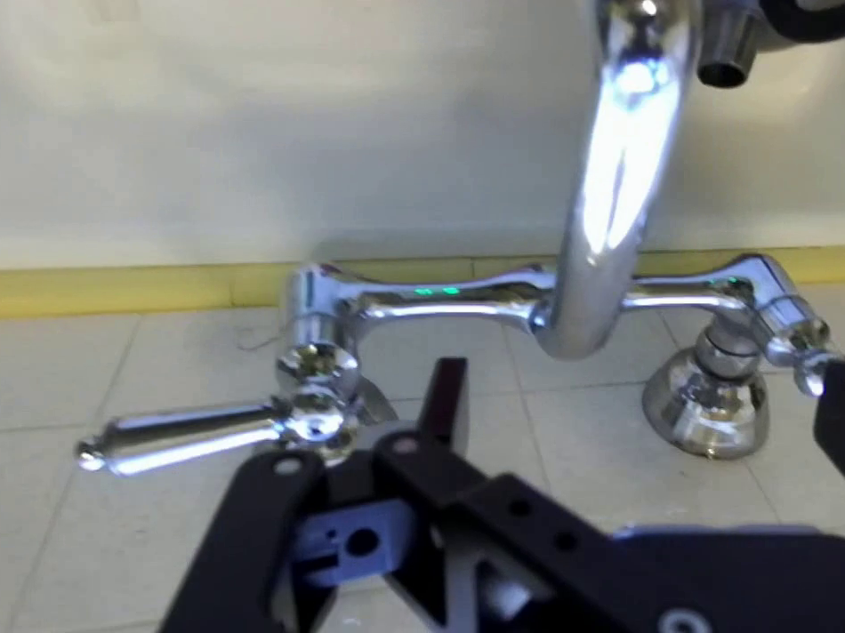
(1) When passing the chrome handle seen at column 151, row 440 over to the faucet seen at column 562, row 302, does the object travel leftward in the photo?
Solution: no
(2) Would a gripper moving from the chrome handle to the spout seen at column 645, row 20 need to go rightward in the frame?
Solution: yes
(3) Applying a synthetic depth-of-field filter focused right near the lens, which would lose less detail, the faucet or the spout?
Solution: the spout
